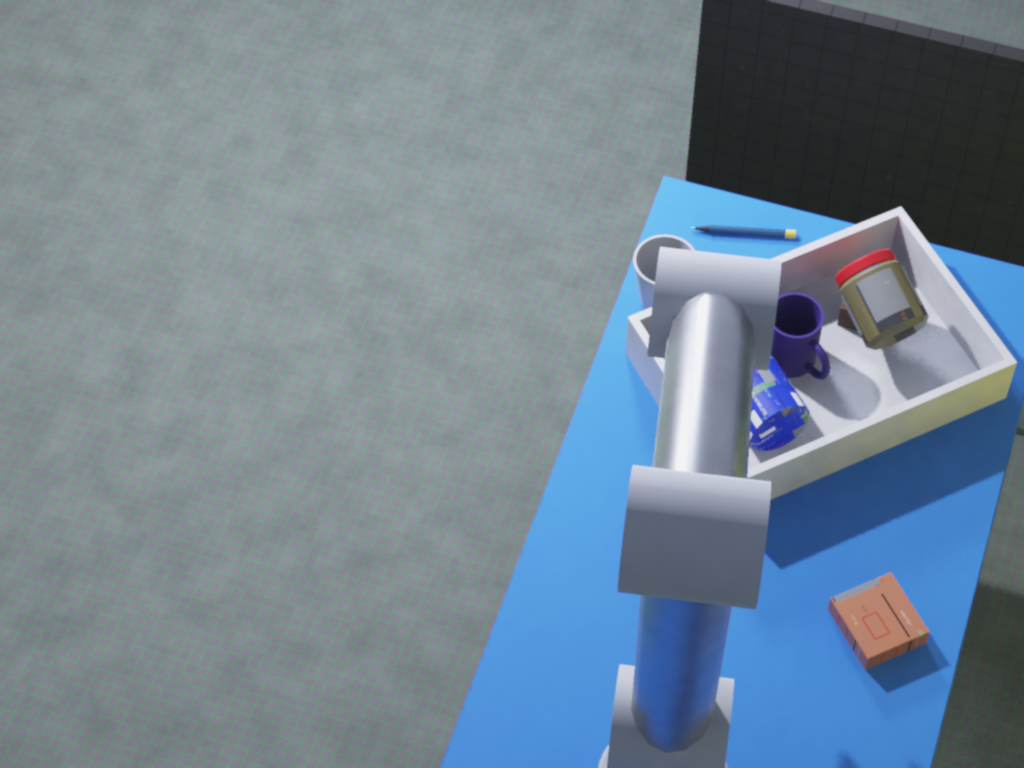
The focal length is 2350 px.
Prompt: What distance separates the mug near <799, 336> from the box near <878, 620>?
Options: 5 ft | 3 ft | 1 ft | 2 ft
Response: 1 ft

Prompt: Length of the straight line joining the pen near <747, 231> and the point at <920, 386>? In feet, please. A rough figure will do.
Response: 1 ft

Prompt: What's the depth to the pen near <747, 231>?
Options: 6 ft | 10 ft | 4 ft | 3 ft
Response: 10 ft

